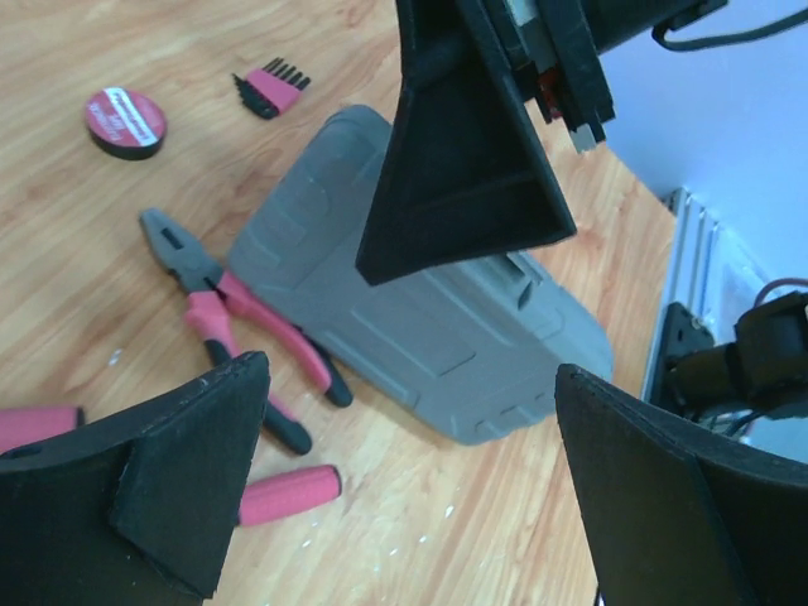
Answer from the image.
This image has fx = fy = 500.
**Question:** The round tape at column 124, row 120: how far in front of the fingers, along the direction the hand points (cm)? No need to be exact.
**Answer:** Along the tool axis, the round tape at column 124, row 120 sits beyond the tool tip by 19 cm.

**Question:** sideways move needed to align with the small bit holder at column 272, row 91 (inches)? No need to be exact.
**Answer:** Compared with the fingertips, the small bit holder at column 272, row 91 sits off to the side by 4 in left.

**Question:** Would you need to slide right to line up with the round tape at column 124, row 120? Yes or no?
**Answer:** no

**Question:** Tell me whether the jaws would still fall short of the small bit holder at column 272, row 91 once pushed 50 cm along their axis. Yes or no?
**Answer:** no

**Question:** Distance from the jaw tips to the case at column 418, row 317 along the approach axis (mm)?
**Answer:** Counting only the direction the gripper points, the case at column 418, row 317 is ahead of the jaw tips by 80 mm.

